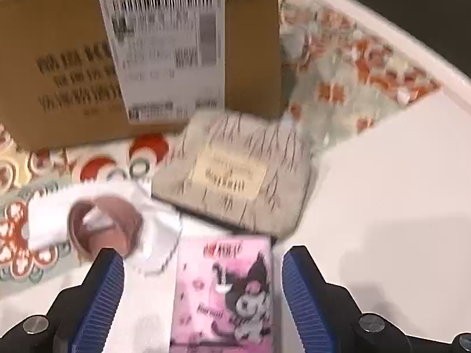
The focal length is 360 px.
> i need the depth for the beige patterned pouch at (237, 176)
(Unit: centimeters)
23.3
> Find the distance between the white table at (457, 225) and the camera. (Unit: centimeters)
19.6
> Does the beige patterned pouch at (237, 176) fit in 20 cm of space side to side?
yes
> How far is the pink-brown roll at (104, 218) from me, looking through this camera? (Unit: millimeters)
230
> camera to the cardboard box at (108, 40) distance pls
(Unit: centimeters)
21.0
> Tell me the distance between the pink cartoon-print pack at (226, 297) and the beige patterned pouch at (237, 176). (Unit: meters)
0.086
